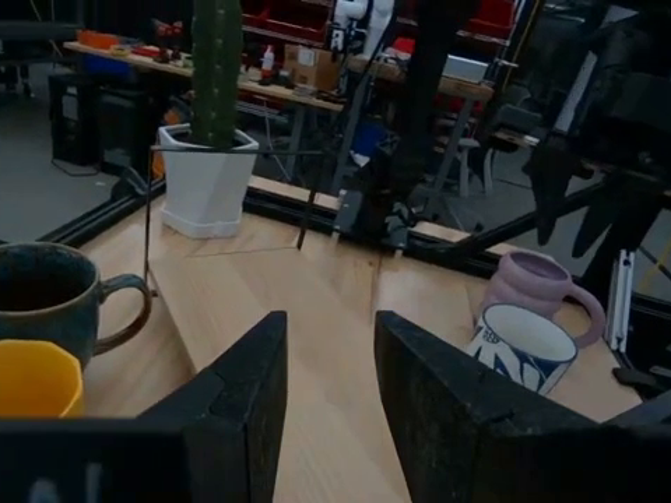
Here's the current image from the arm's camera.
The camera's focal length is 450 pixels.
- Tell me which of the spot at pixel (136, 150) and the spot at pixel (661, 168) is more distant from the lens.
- Looks like the spot at pixel (136, 150).
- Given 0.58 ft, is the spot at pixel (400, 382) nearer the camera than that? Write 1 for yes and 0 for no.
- 1
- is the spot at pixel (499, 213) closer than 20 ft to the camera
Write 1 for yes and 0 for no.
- 1
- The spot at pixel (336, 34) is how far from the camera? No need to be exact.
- I'd estimate 10 ft.
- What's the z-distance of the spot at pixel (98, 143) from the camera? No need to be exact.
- Maybe 9 ft.
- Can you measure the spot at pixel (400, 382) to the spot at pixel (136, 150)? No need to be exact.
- ~10 ft
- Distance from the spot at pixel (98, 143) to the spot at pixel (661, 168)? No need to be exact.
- Roughly 10 ft in a straight line.
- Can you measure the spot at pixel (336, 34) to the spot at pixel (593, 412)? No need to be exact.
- Around 9 ft, point to point.
